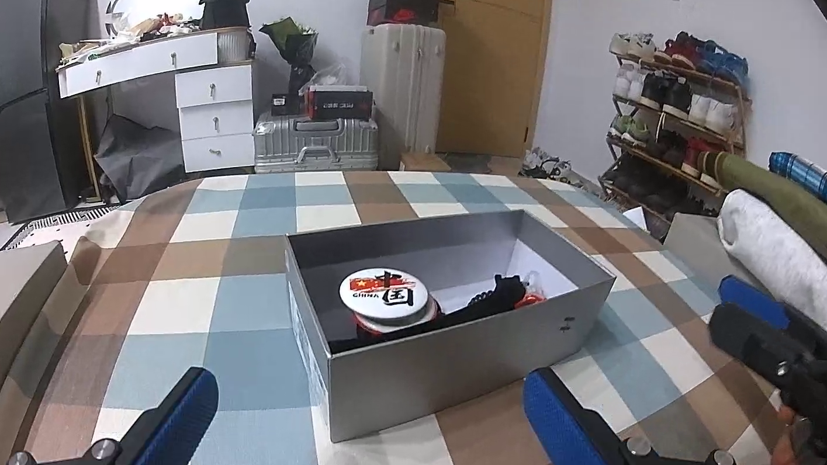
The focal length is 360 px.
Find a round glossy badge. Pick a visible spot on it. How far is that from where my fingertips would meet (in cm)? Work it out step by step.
Where the fingertips would meet: at (369, 364), depth: about 13.1 cm
Round glossy badge: at (386, 295), depth: about 16.9 cm
Forward = object depth - fingertip depth = 16.9 - 13.1 = 3.8 cm
Right of the fingertips: about 0.8 cm
Down from the fingertips: about -2.3 cm
Distance = sqrt(forward^2 + right^2 + down^2) = sqrt(3.8^2 + 0.8^2 + (-2.3)^2) = 4.5 cm
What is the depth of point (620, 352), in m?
0.217
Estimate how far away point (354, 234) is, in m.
0.216
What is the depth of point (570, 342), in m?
0.201
